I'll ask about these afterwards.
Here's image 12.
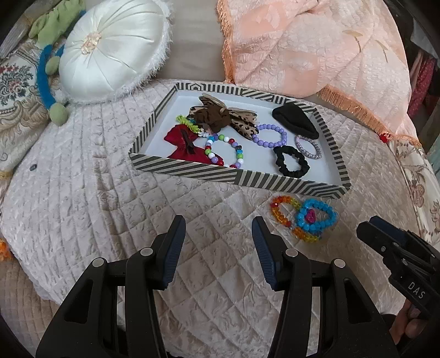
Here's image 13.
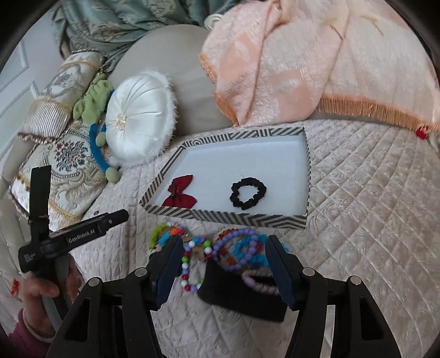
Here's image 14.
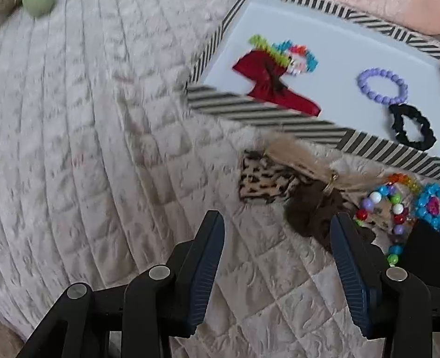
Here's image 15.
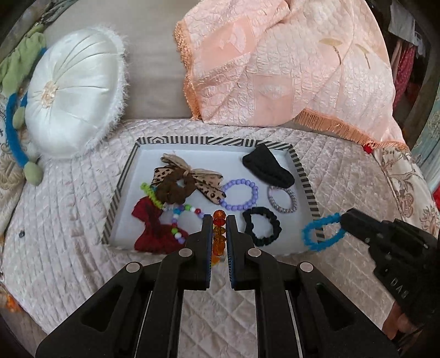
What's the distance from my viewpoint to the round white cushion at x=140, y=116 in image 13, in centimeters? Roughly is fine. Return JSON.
{"value_cm": 48}
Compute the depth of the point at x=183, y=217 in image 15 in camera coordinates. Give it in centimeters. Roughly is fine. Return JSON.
{"value_cm": 26}
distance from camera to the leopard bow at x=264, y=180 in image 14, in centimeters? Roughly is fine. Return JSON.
{"value_cm": 23}
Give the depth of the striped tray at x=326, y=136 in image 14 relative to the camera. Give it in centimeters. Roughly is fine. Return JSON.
{"value_cm": 24}
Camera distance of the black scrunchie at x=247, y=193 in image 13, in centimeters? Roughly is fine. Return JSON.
{"value_cm": 30}
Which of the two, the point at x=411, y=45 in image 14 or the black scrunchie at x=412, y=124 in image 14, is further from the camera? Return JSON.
{"value": "point at x=411, y=45 in image 14"}
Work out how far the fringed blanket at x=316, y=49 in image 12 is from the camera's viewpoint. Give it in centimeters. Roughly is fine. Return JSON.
{"value_cm": 30}
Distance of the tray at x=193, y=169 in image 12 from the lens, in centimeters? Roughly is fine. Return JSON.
{"value_cm": 21}
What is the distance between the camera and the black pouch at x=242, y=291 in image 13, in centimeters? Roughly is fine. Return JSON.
{"value_cm": 16}
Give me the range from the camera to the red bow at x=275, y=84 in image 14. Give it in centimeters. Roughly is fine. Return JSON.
{"value_cm": 26}
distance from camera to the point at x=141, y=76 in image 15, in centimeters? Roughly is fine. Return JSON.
{"value_cm": 37}
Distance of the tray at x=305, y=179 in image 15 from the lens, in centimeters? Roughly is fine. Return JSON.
{"value_cm": 29}
